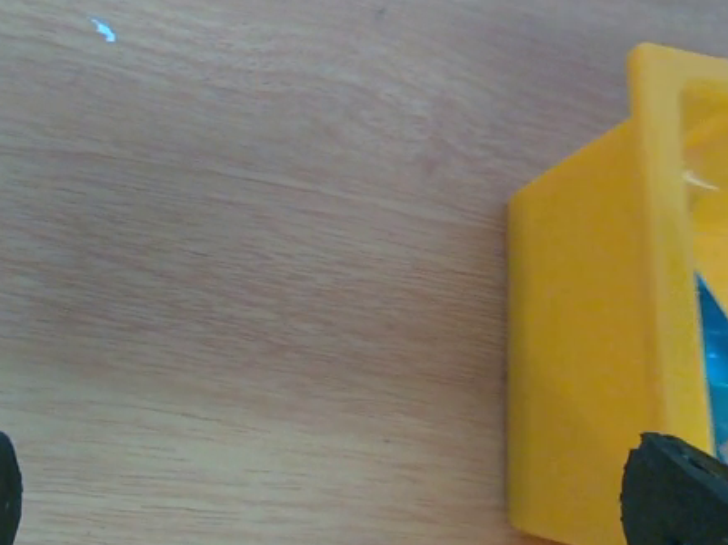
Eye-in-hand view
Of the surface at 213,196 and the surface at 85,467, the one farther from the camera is the surface at 213,196.
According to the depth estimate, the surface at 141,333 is 0.174 metres from the camera.
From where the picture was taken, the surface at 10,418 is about 0.160 metres away.
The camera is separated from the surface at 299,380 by 0.184 metres.
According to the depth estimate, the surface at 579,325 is 0.166 metres from the camera.
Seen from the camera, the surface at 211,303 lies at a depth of 0.181 metres.
